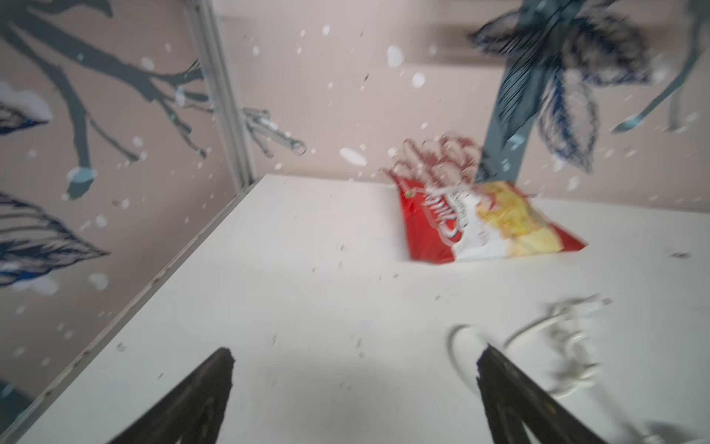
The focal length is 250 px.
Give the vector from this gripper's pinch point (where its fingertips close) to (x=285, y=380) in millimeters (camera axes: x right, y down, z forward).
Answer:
(-69, 106, 163)

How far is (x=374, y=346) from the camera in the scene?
28.4cm

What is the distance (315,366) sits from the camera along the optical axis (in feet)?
0.879

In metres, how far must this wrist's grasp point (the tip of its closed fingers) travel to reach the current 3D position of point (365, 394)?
0.191

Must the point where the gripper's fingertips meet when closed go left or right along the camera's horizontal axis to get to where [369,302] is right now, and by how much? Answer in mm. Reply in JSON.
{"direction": "right", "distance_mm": 22}

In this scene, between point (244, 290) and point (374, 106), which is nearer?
point (244, 290)

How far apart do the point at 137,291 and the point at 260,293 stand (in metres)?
0.222

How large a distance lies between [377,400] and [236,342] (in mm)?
167

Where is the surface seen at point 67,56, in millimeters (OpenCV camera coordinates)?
(-334, -174, 290)

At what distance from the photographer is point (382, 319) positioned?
311mm

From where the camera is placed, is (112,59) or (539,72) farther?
(539,72)

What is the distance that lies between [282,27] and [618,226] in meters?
0.709

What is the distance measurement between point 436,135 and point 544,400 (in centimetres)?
52.5

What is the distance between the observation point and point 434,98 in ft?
1.635

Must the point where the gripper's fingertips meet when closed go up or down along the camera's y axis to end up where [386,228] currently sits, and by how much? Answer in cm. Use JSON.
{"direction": "up", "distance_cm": 3.1}

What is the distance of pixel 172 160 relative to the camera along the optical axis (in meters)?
0.441

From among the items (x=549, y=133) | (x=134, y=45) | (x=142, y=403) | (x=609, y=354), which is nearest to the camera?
(x=142, y=403)

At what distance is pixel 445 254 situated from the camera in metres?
0.372

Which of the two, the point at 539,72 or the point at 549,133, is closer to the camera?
the point at 539,72

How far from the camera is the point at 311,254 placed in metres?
0.398

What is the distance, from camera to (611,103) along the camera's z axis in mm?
460

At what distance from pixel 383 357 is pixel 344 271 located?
0.126m

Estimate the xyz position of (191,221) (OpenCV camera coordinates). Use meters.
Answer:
(-0.321, 0.010, 0.494)

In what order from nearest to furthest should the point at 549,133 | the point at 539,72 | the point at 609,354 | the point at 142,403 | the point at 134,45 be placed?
1. the point at 142,403
2. the point at 609,354
3. the point at 134,45
4. the point at 539,72
5. the point at 549,133

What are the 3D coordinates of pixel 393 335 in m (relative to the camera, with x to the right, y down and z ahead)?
(0.047, 0.131, 0.295)

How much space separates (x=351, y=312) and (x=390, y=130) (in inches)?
14.73

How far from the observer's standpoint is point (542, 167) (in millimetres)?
533
